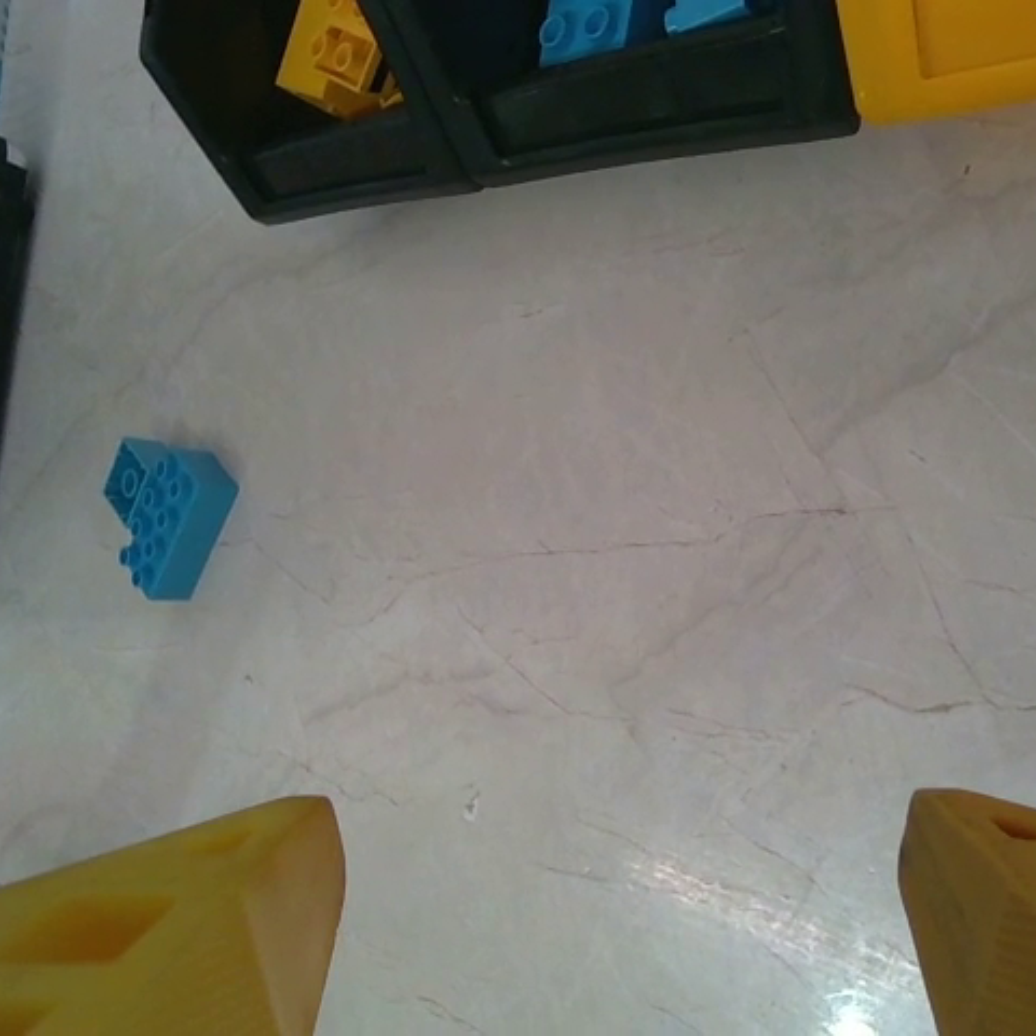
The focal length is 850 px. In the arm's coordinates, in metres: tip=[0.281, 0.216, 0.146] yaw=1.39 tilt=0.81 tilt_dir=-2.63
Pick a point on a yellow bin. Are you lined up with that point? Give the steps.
Yellow bin: pixel (924, 55)
Spot straight below the gripper: (927, 725)
Offset right in the picture ≈ 0.018 m
Offset up in the picture ≈ 0.142 m
Picture right, in the arm's axes = (cos(yaw), sin(yaw)) = (cos(1.39), sin(1.39)) = (0.180, 0.984)
Picture up, in the arm's axes = (-sin(yaw), cos(yaw)) = (-0.984, 0.180)
Move = offset right × picture right + offset up × picture up = 0.018 × (0.180, 0.984) + 0.142 × (-0.984, 0.180) = (-0.136, 0.043) m
New position = tip + move = (0.281, 0.216) + (-0.136, 0.043) = (0.145, 0.259) m
Distance to move = √((-0.136)² + 0.043²) = 0.143 m
Lined up (within 0.02 m)? 0.143 ≥ 0.02, so no
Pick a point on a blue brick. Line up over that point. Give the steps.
Blue brick: pixel (186, 497)
Spot straight below the gripper: (927, 725)
Offset right in the picture ≈ -0.299 m
Offset up in the picture ≈ 0.083 m
Picture right, in the arm's axes = (cos(yaw), sin(yaw)) = (cos(1.39), sin(1.39)) = (0.180, 0.984)
Picture up, in the arm's axes = (-sin(yaw), cos(yaw)) = (-0.984, 0.180)
Move = offset right × picture right + offset up × picture up = -0.299 × (0.180, 0.984) + 0.083 × (-0.984, 0.180) = (-0.135, -0.279) m
New position = tip + move = (0.281, 0.216) + (-0.135, -0.279) = (0.146, -0.063) m
Distance to move = √((-0.135)² + (-0.279)²) = 0.310 m
Lined up before the move (within 0.02 m)? 0.310 ≥ 0.02, so no
